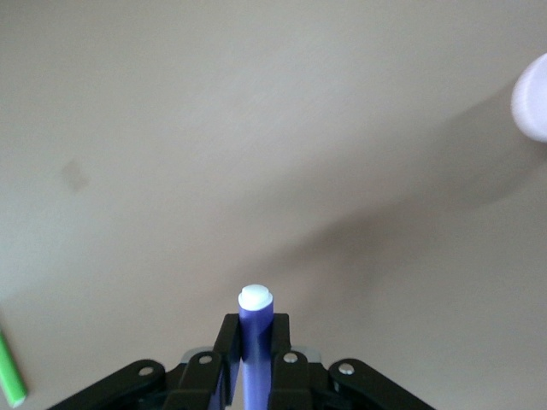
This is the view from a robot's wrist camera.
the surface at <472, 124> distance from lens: 11.3 inches
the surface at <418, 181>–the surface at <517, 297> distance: 5.9 inches
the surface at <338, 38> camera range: 11.2 inches
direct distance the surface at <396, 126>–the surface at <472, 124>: 2.5 inches
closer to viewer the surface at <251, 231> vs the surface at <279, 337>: the surface at <279, 337>
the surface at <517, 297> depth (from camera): 12.5 inches
